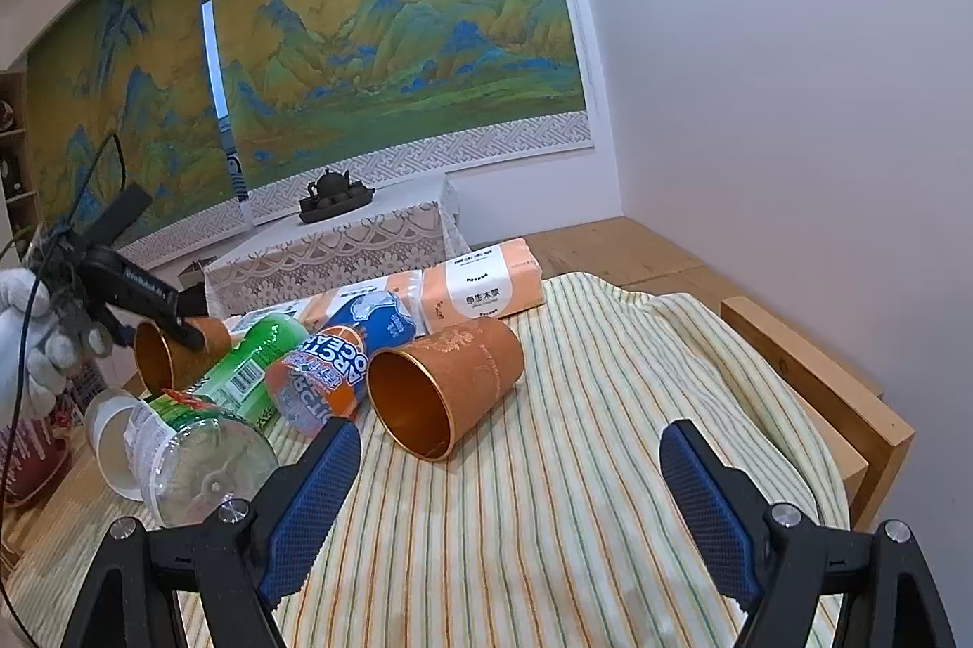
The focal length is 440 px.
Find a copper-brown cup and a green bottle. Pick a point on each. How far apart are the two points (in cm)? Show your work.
Copper-brown cup: at (461, 362), depth ≈ 24.0 cm
Green bottle: at (234, 381), depth ≈ 27.2 cm
Difference in the image plane ≈ 17.8 cm
Depth difference = 27.2 − 24.0 = 3.2 cm
Total distance = √(difference in the image plane² + depth difference²) = √(17.8² + 3.2²) = 18.1 cm
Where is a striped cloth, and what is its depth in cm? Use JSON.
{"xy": [527, 580], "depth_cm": 16.1}
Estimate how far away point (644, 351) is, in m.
0.306
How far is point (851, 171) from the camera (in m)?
0.554
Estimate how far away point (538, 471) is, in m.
0.223
